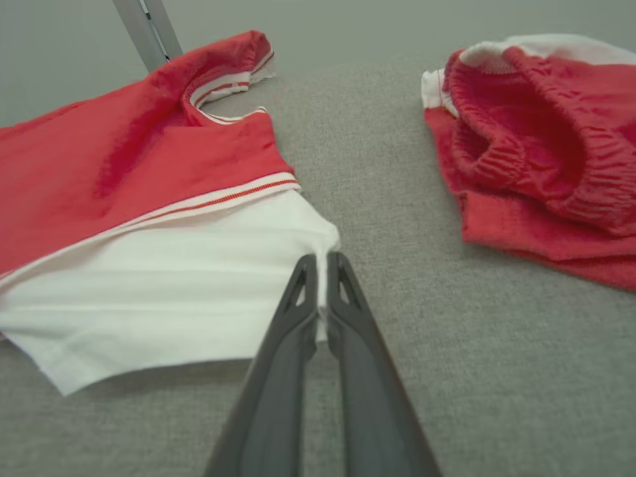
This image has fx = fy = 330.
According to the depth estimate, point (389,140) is 0.207 m from the camera.
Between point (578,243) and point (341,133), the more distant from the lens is point (341,133).
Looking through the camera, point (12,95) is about 0.599 m away.
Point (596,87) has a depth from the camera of 0.142 m.
